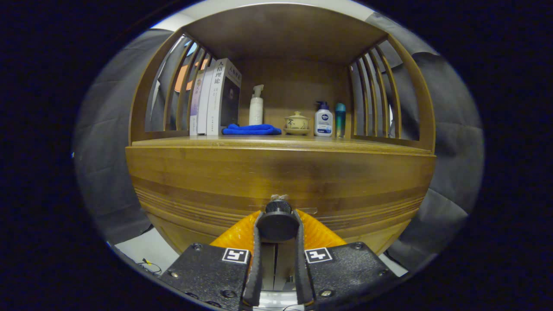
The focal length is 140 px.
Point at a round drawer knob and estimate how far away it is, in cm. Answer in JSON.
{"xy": [277, 220], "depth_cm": 10.5}
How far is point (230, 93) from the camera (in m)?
0.36
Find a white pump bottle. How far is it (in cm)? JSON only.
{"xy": [323, 121], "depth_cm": 43.6}
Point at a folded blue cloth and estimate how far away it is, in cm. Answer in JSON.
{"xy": [251, 129], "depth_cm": 34.5}
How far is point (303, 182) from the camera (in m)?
0.14
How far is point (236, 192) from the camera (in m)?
0.14
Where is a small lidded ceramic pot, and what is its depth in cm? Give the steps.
Pixel: (296, 123)
Opposite edges: (285, 122), (308, 123)
Apparent span = sqrt((308 - 285)^2 + (123 - 122)^2) = 23 px
Actual span ≈ 7.0 cm
Depth = focal length * actual span / apparent span = 140 * 7.0 / 23 = 42.6 cm
